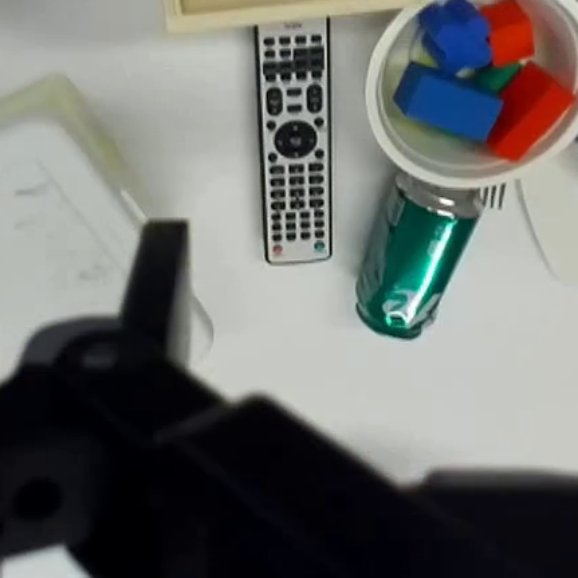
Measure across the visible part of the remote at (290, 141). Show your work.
True size ~ 4.8 cm
Endpoints: (260, 141), (328, 141)
Apparent size = 328 - 260 = 68 px
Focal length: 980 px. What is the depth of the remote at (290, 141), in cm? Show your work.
Distance = focal length * true size / apparent size = 980 * 4.8 / 68 = 69.2 cm
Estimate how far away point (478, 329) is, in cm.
79.8
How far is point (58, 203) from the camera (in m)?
0.563
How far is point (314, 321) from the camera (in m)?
0.779
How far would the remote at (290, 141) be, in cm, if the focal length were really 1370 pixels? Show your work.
Distance = focal length * true size / apparent size = 1370 * 4.8 / 68 = 96.7 cm
